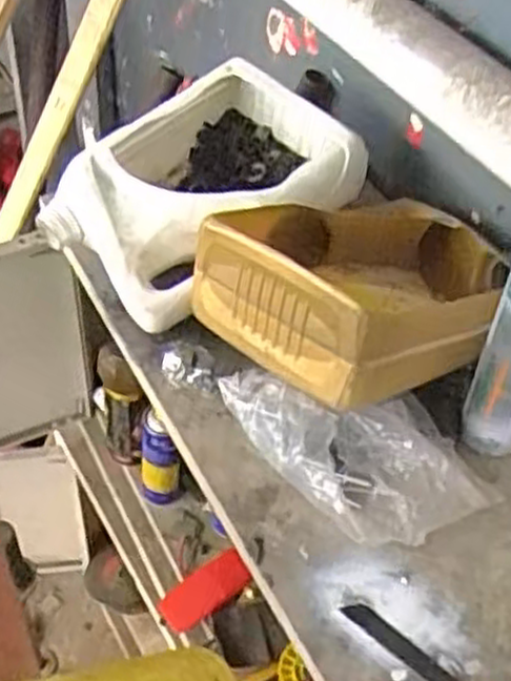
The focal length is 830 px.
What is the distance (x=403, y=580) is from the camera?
0.632 meters

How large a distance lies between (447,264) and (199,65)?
671mm

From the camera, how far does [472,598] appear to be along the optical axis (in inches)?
24.65

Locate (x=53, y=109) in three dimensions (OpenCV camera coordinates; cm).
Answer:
(-29.7, -33.9, 119.0)

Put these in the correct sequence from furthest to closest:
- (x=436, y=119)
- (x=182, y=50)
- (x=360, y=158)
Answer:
(x=182, y=50)
(x=360, y=158)
(x=436, y=119)

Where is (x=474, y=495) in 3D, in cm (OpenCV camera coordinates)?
(16.9, 12.0, 66.1)

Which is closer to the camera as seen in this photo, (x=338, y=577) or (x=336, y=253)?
(x=338, y=577)

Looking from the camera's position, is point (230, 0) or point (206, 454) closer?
point (206, 454)

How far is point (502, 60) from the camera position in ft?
2.458

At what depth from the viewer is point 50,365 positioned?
44.63 inches

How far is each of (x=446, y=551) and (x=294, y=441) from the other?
0.139 meters

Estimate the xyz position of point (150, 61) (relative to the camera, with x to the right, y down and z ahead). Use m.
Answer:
(-0.186, -0.497, 1.450)

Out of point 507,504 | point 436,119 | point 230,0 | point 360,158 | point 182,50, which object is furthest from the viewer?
point 182,50

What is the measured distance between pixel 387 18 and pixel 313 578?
20.12 inches

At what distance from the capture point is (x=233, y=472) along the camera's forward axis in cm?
68.3

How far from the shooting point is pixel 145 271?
785 millimetres

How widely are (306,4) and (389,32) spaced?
0.410 feet

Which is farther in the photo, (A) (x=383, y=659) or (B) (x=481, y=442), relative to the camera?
(B) (x=481, y=442)

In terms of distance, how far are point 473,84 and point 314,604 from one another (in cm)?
45.2

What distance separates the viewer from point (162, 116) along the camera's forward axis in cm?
91.6

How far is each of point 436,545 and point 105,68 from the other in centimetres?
130.5

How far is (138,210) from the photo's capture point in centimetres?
79.4

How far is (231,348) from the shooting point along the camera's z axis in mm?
737
